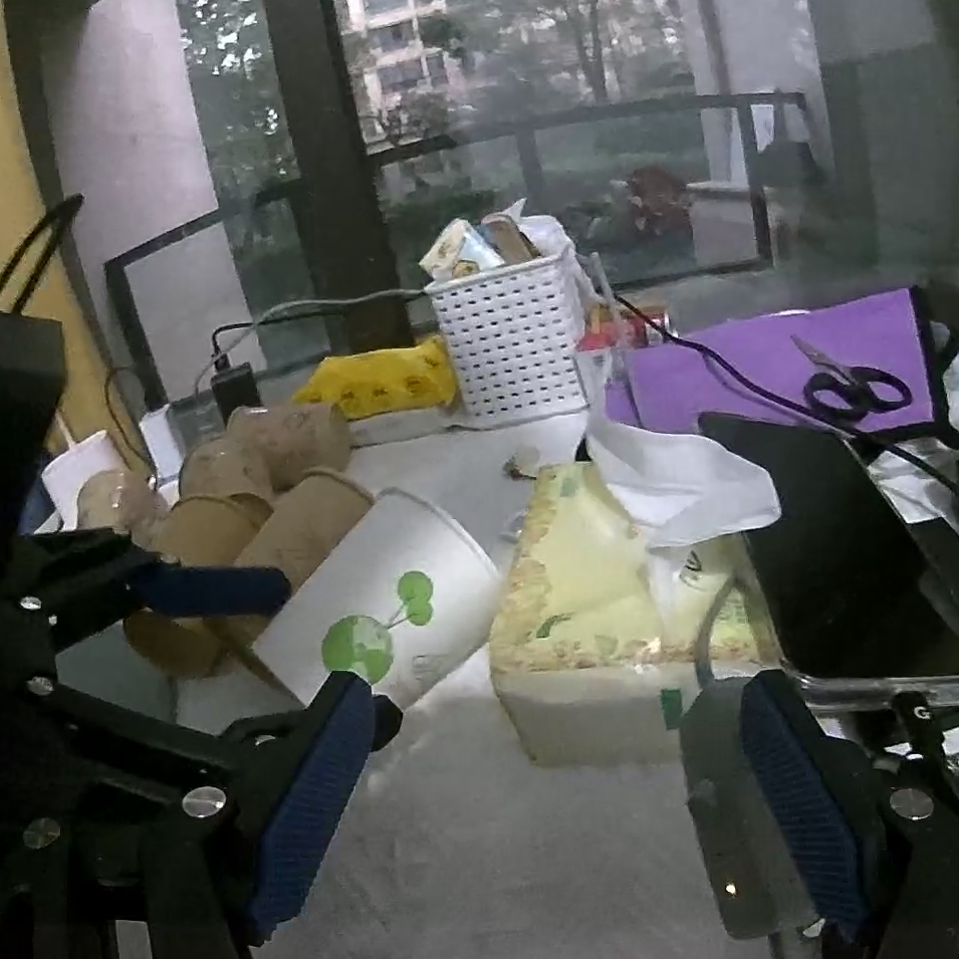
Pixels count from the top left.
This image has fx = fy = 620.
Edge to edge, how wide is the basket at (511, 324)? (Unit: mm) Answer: 99
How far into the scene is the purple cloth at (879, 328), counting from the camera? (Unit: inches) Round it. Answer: 13
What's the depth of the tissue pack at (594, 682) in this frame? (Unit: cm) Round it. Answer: 17
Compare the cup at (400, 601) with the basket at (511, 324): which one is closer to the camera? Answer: cup
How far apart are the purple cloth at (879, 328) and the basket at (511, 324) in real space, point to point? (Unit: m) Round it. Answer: 0.25
